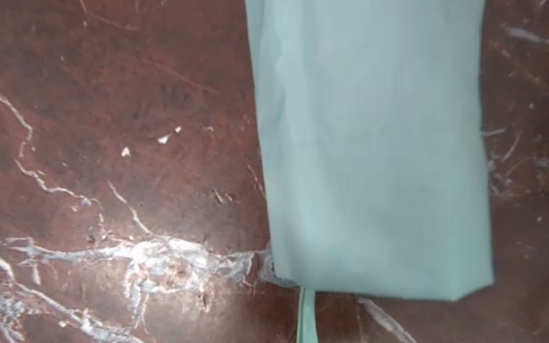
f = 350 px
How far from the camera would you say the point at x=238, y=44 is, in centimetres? Approx. 12.9 cm
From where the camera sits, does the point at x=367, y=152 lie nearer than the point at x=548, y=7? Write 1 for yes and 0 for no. 1
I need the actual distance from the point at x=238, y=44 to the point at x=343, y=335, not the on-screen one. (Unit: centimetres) Approx. 10.9 cm
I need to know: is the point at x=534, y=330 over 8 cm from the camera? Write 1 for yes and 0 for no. 1
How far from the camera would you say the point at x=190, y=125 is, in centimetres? Approx. 13.1 cm
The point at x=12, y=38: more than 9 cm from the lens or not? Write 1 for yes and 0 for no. 1
